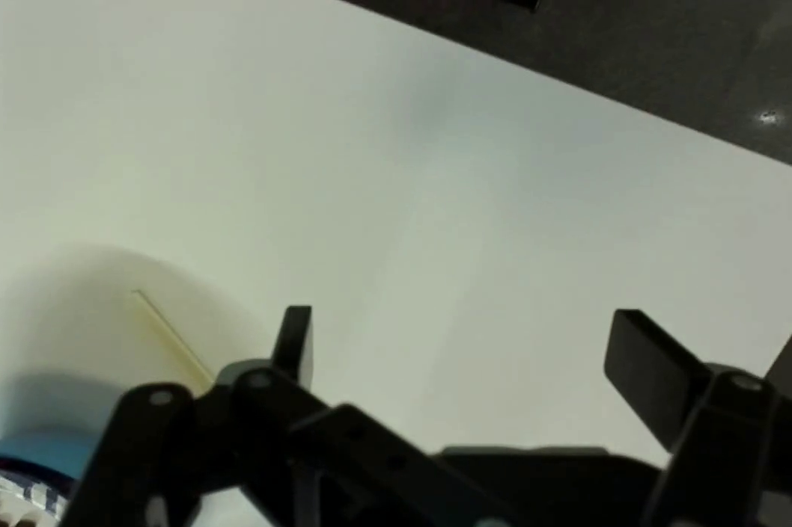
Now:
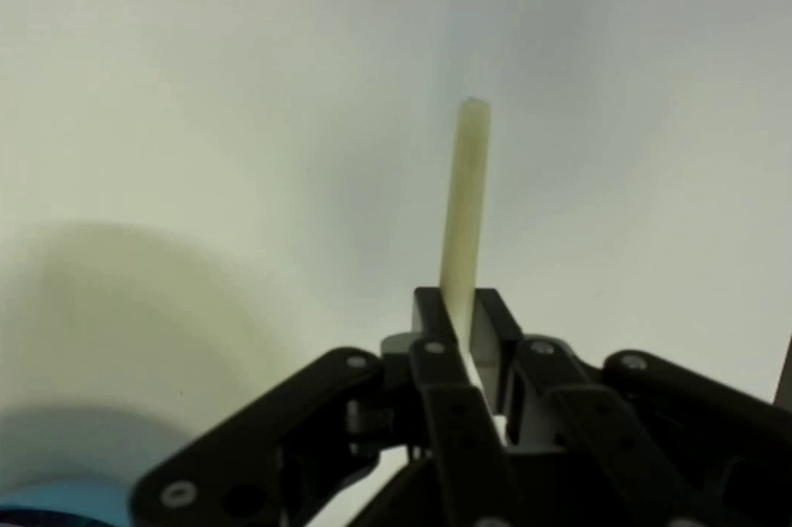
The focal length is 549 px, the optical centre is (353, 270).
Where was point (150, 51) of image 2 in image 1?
[192, 131]
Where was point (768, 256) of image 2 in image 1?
hidden
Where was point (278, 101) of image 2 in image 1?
[289, 190]
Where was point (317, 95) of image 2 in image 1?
[321, 192]
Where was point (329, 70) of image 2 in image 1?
[335, 174]
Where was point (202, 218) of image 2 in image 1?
[210, 267]
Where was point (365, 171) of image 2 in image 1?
[349, 259]
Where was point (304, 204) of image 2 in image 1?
[293, 274]
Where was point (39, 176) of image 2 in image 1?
[90, 209]
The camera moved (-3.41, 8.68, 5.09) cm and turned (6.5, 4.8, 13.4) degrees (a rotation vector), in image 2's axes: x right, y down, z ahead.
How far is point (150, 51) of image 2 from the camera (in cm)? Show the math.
In image 1: (192, 131)
Lens distortion: small
Without the rotation = (192, 131) rotated by (-6.5, -4.8, -13.4) degrees = (123, 239)
Parallax in y = 239 - 51 = 188 px
Pixels from centre = 239 - 270 = -31 px
Depth = (focal length * move down - pixels from centre * move ahead) / parallax = (549 * 8.68 - (-31) * 5.09) / 188 = (4765.32 - (-157.79)) / 188 = 4923.11 / 188 = 26.2 cm
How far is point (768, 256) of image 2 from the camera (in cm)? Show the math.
In image 1: hidden, so can't triangulate
Depth by eye ≈ 31.8 cm
